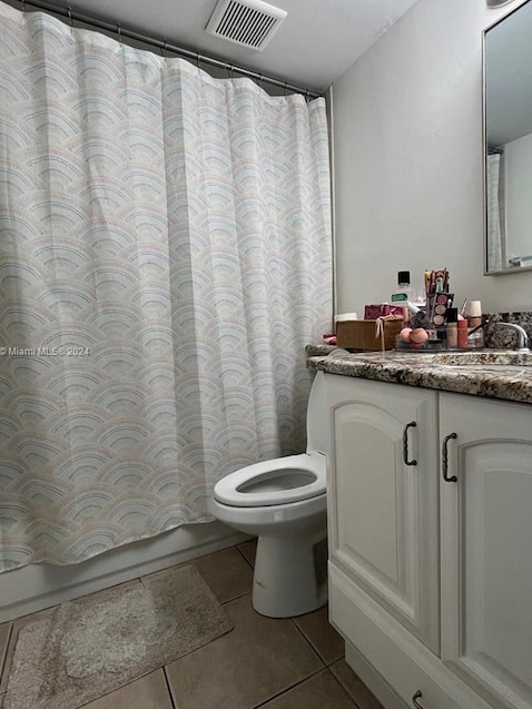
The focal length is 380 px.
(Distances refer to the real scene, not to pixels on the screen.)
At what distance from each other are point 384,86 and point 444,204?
64 centimetres

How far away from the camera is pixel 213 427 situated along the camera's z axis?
65.4 inches

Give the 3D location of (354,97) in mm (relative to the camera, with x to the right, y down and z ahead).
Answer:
(417, -1185, 1707)

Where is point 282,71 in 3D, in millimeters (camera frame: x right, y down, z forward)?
(87, -1324, 1766)

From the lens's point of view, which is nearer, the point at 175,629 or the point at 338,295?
the point at 175,629

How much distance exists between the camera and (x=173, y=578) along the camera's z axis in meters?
1.57

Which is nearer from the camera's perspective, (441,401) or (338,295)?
(441,401)

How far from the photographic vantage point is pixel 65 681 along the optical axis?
114 cm

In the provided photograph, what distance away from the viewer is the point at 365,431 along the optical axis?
0.86 meters

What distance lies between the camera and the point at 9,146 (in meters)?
1.34

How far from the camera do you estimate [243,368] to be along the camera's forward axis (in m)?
1.71

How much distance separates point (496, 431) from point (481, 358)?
49 centimetres

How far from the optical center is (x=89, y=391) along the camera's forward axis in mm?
1472

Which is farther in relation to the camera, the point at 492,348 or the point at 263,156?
the point at 263,156

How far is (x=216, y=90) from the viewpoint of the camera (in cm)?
163

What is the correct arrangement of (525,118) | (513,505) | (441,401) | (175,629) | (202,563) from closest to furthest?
(513,505) < (441,401) < (525,118) < (175,629) < (202,563)

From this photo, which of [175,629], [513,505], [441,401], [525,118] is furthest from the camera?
[175,629]

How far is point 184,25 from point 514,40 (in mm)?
1210

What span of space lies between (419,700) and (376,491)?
425 mm

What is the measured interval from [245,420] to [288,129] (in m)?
1.39

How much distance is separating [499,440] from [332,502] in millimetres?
563

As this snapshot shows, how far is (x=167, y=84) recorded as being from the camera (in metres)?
1.55

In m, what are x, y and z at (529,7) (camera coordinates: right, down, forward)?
(0.75, -0.99, 1.00)
